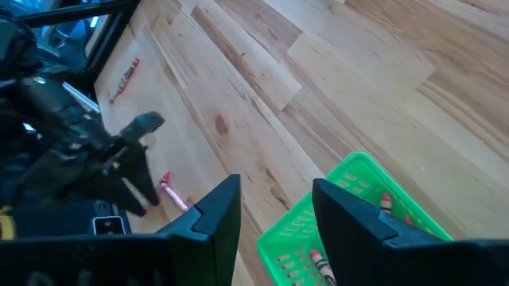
[INFO] the green perforated plastic bin near (287, 242) forward separation from the gripper tips along the gripper's pointing direction: 3.2 inches.
[INFO] fingertip line-up move for the green perforated plastic bin near (287, 242): Right: 0.5 inches / down: 4.0 inches.
